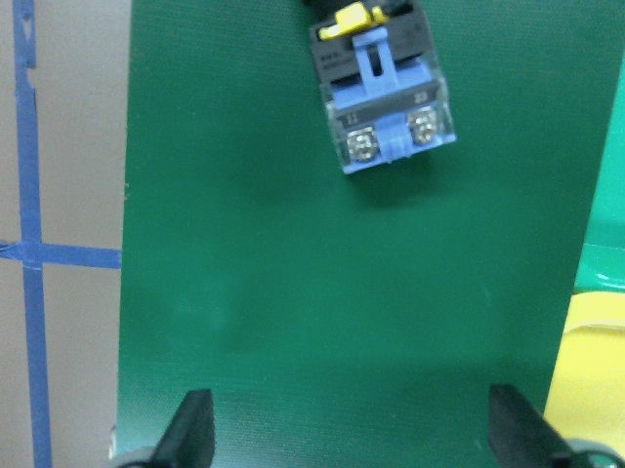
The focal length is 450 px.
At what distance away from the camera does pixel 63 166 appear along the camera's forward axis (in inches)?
8.49

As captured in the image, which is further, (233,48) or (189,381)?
(189,381)

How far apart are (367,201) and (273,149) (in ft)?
0.11

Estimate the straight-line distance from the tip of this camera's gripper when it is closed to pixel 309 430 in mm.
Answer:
18

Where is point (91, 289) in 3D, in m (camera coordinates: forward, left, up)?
(0.226, 0.111, -0.027)

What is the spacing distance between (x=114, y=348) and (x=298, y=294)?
13.1 centimetres

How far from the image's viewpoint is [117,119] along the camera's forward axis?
0.21 m

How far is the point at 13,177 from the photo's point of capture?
217mm

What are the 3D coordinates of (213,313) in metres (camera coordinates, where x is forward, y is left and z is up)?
(0.153, 0.034, -0.027)

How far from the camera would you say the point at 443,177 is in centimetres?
14.4

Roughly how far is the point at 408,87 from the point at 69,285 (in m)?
0.19

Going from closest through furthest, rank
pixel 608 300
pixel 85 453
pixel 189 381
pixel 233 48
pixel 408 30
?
pixel 408 30
pixel 233 48
pixel 189 381
pixel 608 300
pixel 85 453

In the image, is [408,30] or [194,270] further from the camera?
[194,270]

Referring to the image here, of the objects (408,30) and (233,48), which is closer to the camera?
(408,30)

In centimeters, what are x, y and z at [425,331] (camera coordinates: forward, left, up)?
(15.3, -3.7, -3.3)

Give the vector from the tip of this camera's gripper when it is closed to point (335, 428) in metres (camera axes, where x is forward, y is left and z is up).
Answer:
(0.000, 0.004, -0.011)

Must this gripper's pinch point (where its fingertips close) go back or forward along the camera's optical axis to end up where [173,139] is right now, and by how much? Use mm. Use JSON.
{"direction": "back", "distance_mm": 18}

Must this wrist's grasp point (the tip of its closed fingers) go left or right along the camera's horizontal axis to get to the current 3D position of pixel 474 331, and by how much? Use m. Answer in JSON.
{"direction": "right", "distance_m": 0.042}

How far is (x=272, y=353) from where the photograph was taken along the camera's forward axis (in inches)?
6.13

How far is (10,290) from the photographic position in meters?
0.23

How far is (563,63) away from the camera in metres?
0.14

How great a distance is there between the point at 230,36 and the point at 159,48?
0.86 inches

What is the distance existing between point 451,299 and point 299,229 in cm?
5.6

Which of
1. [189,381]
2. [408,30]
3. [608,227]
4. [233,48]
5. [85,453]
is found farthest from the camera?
[85,453]

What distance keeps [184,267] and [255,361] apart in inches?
1.59

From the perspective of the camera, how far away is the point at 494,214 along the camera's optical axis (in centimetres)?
14.5

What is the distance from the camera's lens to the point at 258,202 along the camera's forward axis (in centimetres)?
14.6
